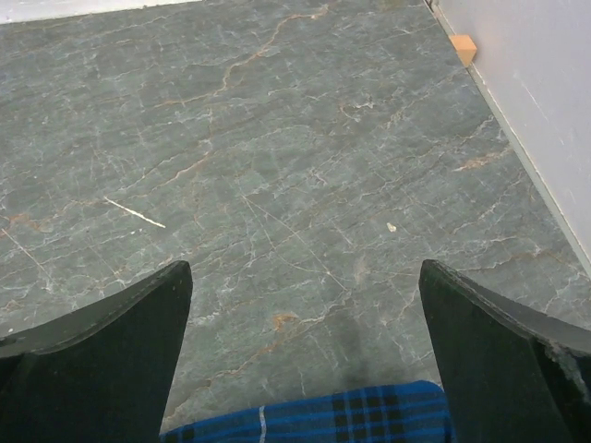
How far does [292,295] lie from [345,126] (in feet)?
0.617

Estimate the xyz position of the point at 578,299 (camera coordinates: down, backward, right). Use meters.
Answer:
(0.064, -0.315, 0.232)

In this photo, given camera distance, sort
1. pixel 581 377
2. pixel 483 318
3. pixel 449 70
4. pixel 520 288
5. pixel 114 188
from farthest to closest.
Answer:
pixel 449 70, pixel 114 188, pixel 520 288, pixel 483 318, pixel 581 377

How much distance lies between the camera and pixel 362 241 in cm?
34.5

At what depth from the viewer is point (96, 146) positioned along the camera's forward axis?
1.327 feet

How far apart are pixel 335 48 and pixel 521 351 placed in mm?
457

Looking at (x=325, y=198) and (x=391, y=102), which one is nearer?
(x=325, y=198)

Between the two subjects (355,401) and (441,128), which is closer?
(355,401)

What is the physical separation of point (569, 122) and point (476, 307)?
368 millimetres

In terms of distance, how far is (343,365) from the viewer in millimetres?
295

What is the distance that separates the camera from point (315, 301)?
0.320 metres

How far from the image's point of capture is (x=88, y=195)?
0.375 metres

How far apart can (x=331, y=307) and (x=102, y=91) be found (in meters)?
0.343

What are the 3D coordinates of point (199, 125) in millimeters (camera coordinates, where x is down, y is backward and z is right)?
(-100, -416, -99)

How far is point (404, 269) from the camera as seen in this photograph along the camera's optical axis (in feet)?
1.087

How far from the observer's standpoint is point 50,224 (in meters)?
0.361

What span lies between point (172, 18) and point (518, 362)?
55.0cm

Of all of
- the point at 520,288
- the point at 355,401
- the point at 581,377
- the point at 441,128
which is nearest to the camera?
the point at 581,377

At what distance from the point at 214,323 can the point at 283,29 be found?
1.201 feet

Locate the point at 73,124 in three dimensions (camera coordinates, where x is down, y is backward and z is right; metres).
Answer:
(-0.101, -0.420, -0.230)

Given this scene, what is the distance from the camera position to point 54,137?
0.411 metres

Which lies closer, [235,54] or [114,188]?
[114,188]

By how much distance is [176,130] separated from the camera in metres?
0.413
